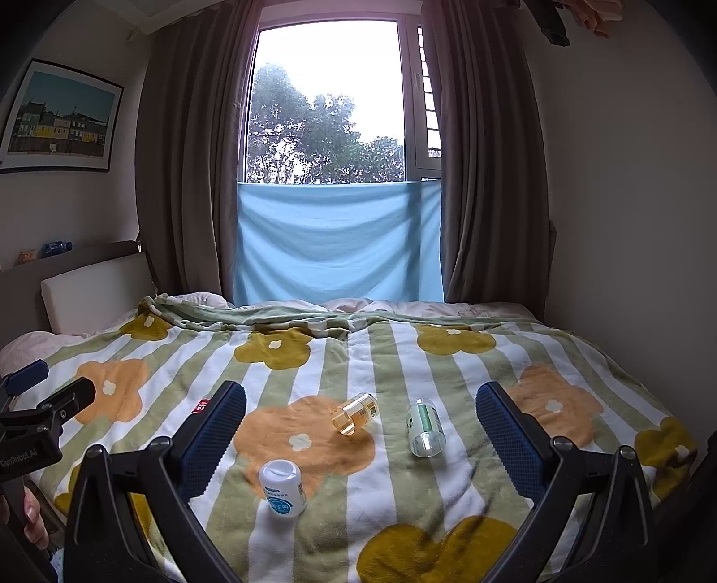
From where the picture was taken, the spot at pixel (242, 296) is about 1405 millimeters away.
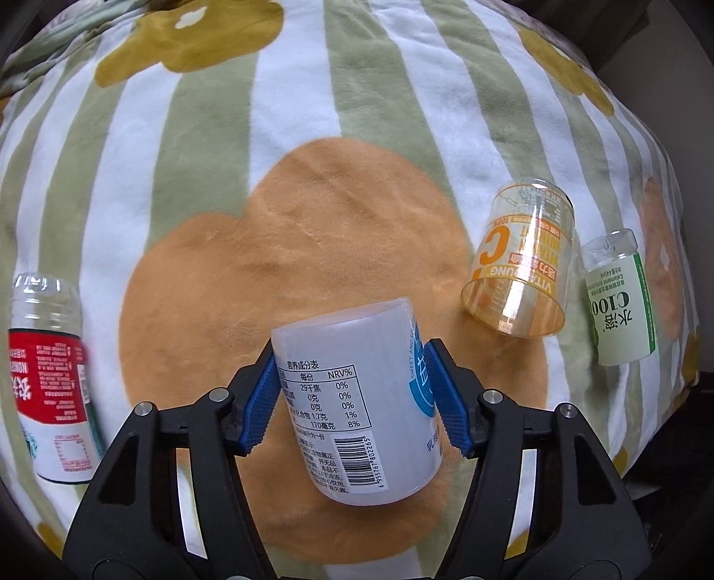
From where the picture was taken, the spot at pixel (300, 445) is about 93 millimeters away.
